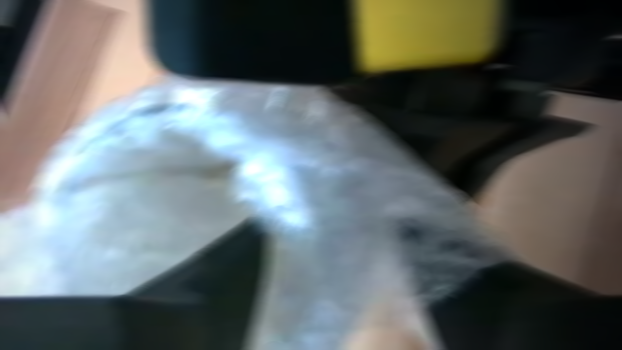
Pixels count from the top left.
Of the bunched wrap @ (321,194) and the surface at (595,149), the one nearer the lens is the bunched wrap @ (321,194).
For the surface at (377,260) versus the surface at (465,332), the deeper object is the surface at (377,260).
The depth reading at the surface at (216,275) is 6 cm.
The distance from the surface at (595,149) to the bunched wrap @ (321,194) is 22 cm.
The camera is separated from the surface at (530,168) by 21 cm.
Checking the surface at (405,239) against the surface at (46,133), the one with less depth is the surface at (405,239).
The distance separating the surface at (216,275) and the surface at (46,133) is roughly 21 cm.
